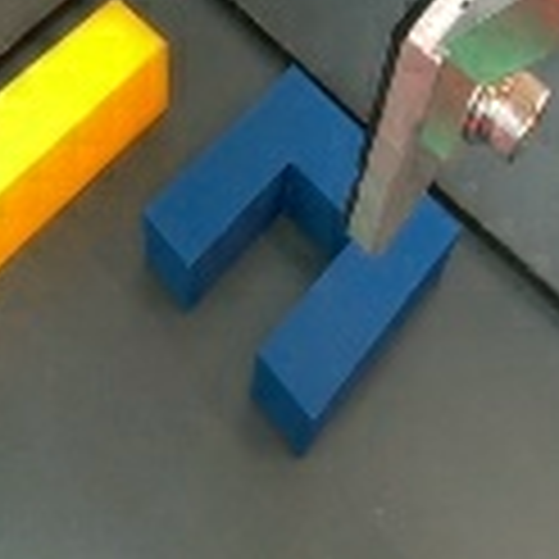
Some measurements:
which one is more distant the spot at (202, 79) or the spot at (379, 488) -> spot at (202, 79)
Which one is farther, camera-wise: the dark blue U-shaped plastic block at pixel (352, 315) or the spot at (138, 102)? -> spot at (138, 102)
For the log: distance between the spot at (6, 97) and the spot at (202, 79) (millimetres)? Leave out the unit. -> 110
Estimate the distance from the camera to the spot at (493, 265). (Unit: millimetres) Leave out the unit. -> 358
